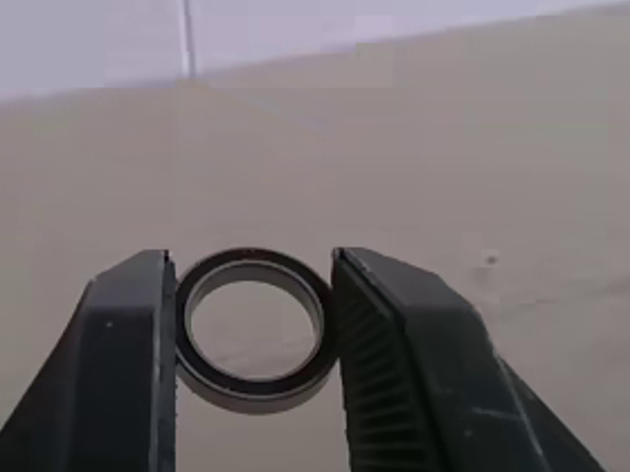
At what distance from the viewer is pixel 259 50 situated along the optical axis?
640 mm

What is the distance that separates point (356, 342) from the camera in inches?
3.51

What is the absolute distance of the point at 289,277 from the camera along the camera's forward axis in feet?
0.348

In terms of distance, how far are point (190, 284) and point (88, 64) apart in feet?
1.761

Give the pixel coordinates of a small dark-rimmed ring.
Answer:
[253, 378]

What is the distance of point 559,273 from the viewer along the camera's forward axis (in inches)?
13.47

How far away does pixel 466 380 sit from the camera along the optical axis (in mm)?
73

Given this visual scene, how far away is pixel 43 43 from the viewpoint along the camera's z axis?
23.11 inches

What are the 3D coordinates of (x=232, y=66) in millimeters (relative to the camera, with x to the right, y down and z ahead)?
(-60, -124, 637)

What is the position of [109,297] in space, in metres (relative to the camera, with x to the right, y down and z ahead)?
(-0.019, 0.006, 0.080)

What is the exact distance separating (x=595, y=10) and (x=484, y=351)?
699 millimetres

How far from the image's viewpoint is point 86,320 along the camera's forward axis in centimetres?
7.6

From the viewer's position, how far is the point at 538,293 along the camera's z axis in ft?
1.079
